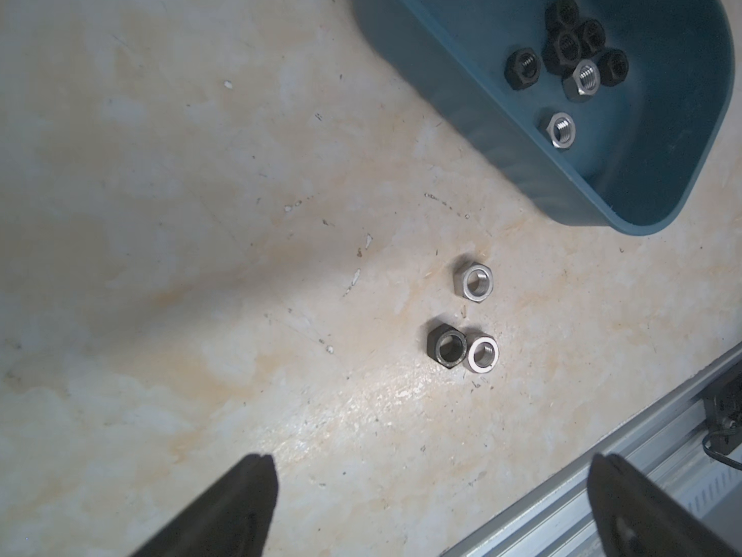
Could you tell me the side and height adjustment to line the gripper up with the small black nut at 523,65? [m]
right: 0.070; up: 0.100
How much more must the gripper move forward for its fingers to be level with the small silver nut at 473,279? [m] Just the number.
0.144
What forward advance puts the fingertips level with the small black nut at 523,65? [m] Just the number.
0.207
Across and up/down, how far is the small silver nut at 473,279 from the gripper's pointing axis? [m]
right: 0.035; down: 0.023
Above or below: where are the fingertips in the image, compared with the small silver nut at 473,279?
below
